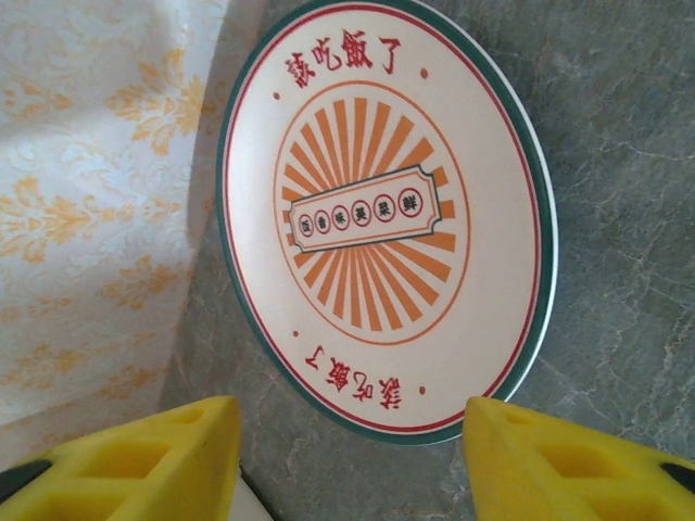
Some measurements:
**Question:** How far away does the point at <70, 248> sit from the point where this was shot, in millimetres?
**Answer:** 246 mm

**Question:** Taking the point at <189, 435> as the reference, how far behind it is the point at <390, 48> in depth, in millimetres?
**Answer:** 73 mm

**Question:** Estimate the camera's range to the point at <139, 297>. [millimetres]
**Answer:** 316 mm

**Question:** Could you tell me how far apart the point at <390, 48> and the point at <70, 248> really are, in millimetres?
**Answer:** 216 mm

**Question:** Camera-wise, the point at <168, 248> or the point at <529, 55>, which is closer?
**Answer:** the point at <529, 55>

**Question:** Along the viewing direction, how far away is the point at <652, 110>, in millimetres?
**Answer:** 108 mm

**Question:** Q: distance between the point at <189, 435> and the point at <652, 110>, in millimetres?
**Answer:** 130 mm

